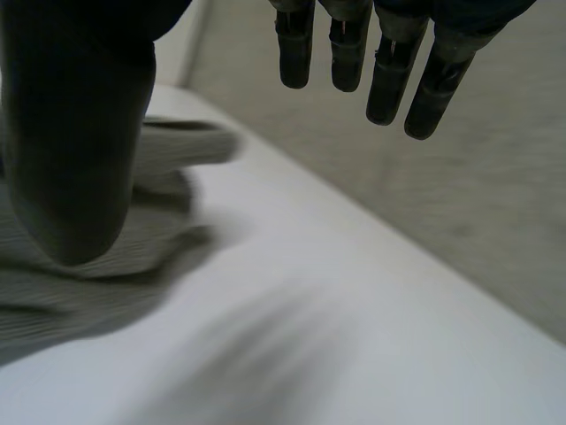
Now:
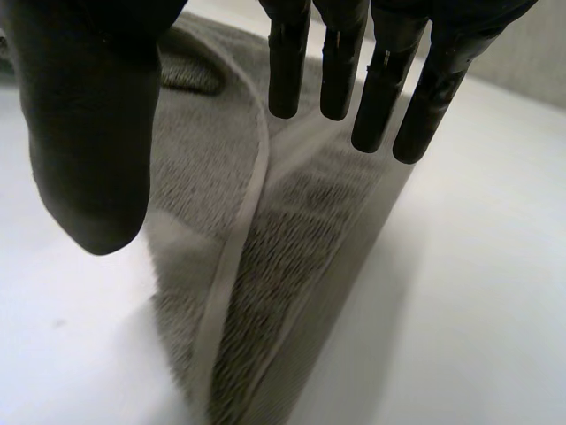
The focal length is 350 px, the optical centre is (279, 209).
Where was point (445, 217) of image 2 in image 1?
out of view
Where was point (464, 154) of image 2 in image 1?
[444, 401]
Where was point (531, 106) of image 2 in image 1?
[504, 323]
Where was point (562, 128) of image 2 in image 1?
[532, 360]
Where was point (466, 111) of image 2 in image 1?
[447, 329]
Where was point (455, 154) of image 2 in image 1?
[436, 401]
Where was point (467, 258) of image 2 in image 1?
out of view
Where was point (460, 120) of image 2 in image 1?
[442, 345]
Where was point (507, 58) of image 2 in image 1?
[485, 269]
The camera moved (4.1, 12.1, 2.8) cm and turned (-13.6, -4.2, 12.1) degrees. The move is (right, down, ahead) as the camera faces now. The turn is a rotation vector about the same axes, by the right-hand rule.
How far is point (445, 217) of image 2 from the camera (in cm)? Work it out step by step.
In image 1: out of view, so can't triangulate
Depth ≈ 26.1 cm
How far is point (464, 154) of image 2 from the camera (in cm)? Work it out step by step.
In image 1: (444, 401)
Lens distortion: small
Corrected for the turn = (444, 401) rotated by (13.6, 4.2, -12.1) degrees = (488, 271)
Disparity in y = 271 - 154 = 117 px
Pixels from centre = 271 - 209 = 62 px
Depth = (focal length * move down - pixels from centre * move ahead) / disparity = (350 * 12.1 - 62 * 2.8) / 117 = (4235 - 173.6) / 117 = 4061.4 / 117 = 34.7 cm
